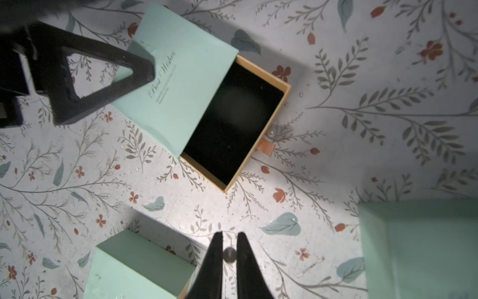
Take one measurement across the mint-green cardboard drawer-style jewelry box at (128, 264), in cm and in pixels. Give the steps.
True size ≈ 9.0 cm
Opposite edges: (91, 264), (190, 264)
Size in the image = 190 - 91 = 99 px
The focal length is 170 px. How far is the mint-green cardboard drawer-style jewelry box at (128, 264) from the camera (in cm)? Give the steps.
Distance = focal length × true size / size in the image = 170 × 9.0 / 99 = 15.5 cm
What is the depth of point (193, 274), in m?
0.163
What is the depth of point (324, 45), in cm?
14.3
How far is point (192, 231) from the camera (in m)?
0.170
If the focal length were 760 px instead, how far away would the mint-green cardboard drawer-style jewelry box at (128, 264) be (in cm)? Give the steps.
Distance = focal length × true size / size in the image = 760 × 9.0 / 99 = 69.1 cm
